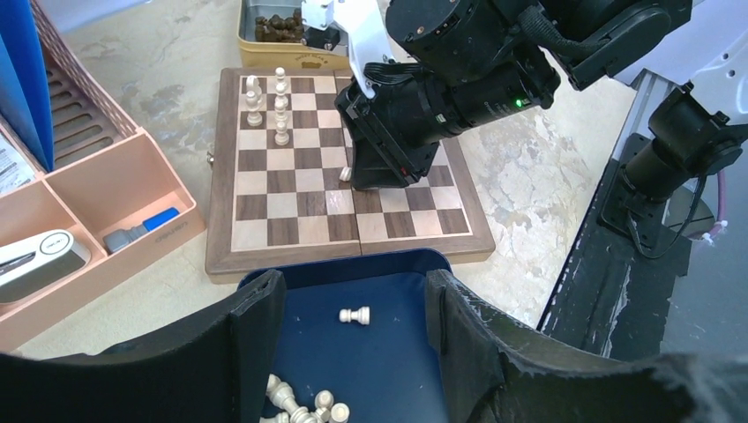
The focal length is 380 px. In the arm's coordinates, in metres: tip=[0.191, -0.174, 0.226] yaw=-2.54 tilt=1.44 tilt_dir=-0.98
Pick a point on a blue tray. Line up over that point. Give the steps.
Blue tray: at (372, 361)
Where the gripper would land: (338, 386)
Offset right in the image ≈ 0.029 m
Offset up in the image ≈ 0.021 m
Image right, in the arm's axes = (cos(yaw), sin(yaw)) = (cos(-2.54), sin(-2.54)) = (-0.824, -0.566)
Image up, in the arm's axes = (-sin(yaw), cos(yaw)) = (0.566, -0.824)
Move = offset right × image right + offset up × image up = 0.029 × (-0.824, -0.566) + 0.021 × (0.566, -0.824) = (-0.012, -0.034) m
New position = tip + move = (0.191, -0.174) + (-0.012, -0.034) = (0.179, -0.208) m
Length of the move = √((-0.012)² + (-0.034)²) = 0.036 m
Lined up already (within 0.02 m)? 0.036 ≥ 0.02, so no
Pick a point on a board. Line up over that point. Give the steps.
Board: at (289, 218)
Where the gripper would land: (338, 386)
Offset right in the image ≈ -0.059 m
Offset up in the image ≈ 0.149 m
Image right, in the arm's axes = (cos(yaw), sin(yaw)) = (cos(-2.54), sin(-2.54)) = (-0.824, -0.566)
Image up, in the arm's axes = (-sin(yaw), cos(yaw)) = (0.566, -0.824)
Move = offset right × image right + offset up × image up = -0.059 × (-0.824, -0.566) + 0.149 × (0.566, -0.824) = (0.133, -0.089) m
New position = tip + move = (0.191, -0.174) + (0.133, -0.089) = (0.324, -0.263) m
Length of the move = √(0.133² + (-0.089)²) = 0.160 m
Lined up already (within 0.02 m)? 0.160 ≥ 0.02, so no
